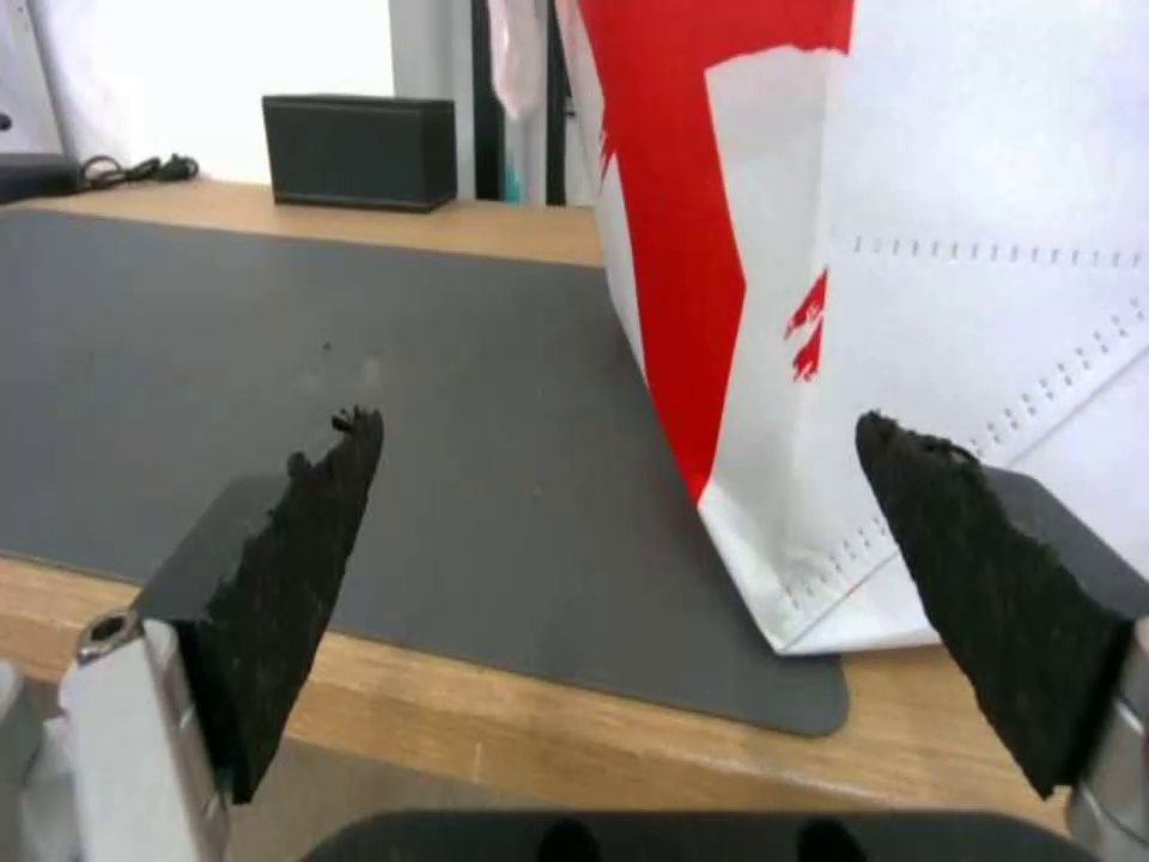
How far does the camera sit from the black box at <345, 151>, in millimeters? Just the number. 706
